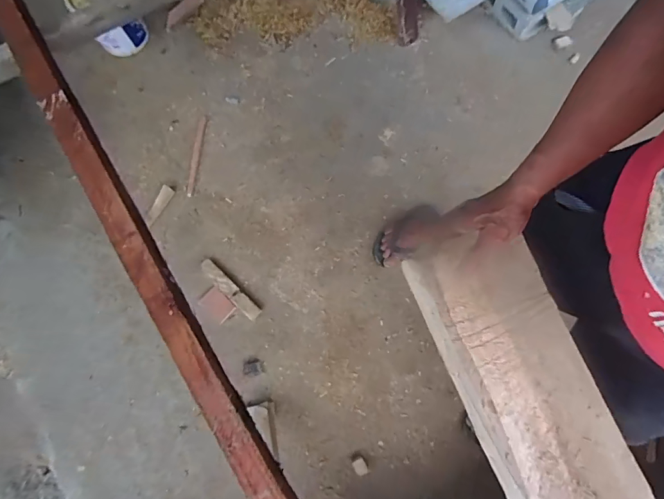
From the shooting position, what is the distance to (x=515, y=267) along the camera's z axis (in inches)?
20.15

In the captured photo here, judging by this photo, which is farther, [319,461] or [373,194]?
[373,194]

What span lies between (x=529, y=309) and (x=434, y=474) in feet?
2.521

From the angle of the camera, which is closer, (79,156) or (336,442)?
(79,156)

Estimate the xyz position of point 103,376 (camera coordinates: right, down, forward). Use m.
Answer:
(-0.676, 0.375, 1.161)

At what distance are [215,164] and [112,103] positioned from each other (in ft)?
1.408

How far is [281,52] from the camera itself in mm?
1432

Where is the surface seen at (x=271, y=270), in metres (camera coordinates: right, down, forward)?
(-0.190, 0.065, 1.230)

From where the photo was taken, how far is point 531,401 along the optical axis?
491 mm

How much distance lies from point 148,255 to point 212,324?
0.526 m

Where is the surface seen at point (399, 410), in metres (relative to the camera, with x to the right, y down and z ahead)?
(0.190, 0.456, 1.111)

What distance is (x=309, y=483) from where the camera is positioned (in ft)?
3.500

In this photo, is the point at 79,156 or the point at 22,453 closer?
the point at 79,156

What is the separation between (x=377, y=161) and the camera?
1315 millimetres

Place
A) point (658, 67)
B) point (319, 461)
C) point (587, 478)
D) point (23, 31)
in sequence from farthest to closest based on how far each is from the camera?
point (319, 461)
point (23, 31)
point (587, 478)
point (658, 67)

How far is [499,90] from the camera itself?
4.566 ft

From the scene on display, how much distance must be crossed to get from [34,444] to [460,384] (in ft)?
4.234

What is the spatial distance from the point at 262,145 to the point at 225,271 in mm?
451

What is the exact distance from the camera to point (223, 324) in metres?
1.171

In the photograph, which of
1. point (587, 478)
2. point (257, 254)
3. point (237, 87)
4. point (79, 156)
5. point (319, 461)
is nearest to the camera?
point (587, 478)

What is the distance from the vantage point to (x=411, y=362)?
1.144 metres

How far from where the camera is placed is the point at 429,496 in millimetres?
1058

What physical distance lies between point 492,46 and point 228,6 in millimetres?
979
